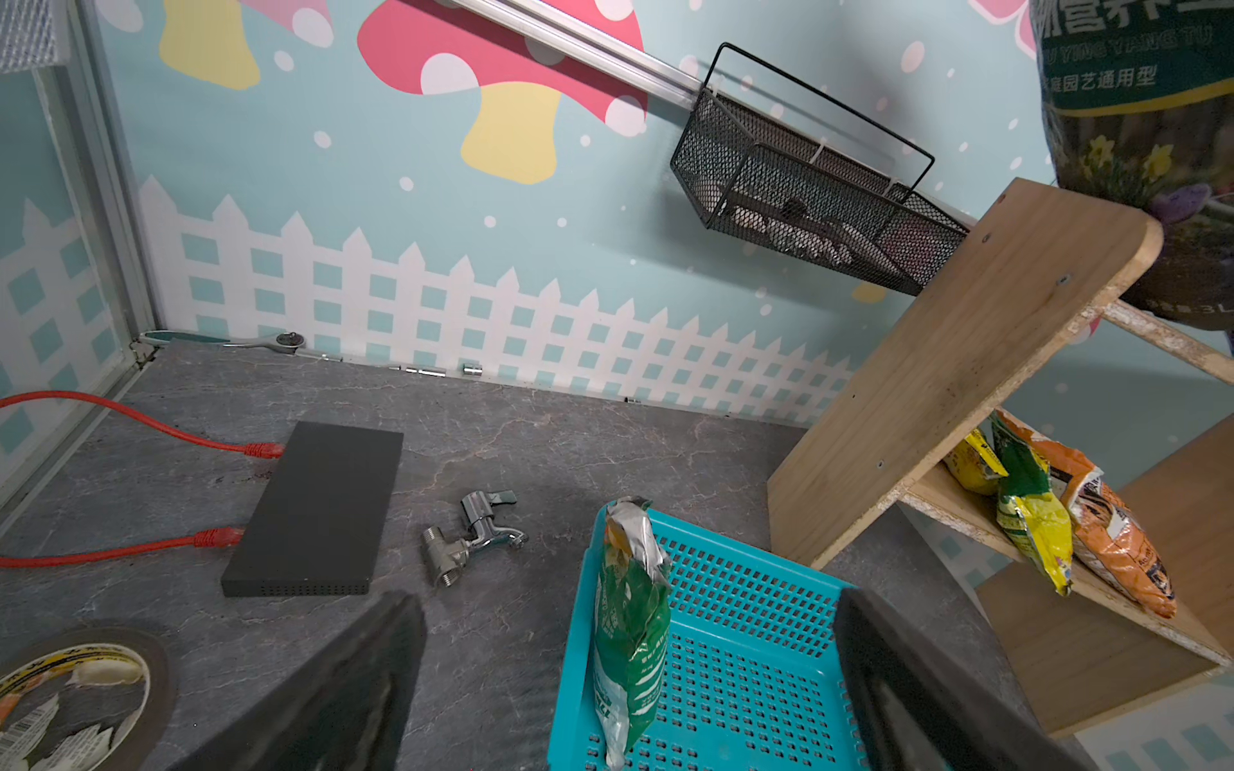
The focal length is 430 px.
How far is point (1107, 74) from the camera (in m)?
0.318
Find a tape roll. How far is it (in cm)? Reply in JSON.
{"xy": [122, 646], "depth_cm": 28.5}
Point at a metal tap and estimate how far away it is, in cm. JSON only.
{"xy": [447, 555], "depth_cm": 40.6}
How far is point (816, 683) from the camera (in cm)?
45.9
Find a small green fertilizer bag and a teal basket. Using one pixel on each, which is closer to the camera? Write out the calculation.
Small green fertilizer bag: at (632, 590), depth: about 29.3 cm
Teal basket: at (756, 710), depth: about 41.6 cm
Comparison: 29.3 < 41.6
Closer to the camera: small green fertilizer bag
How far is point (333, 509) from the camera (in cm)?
39.2
